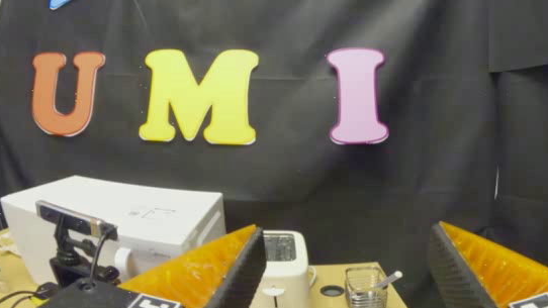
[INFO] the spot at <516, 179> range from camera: 73 centimeters
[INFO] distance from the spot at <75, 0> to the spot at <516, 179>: 154 centimeters
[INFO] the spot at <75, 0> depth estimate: 84 centimeters
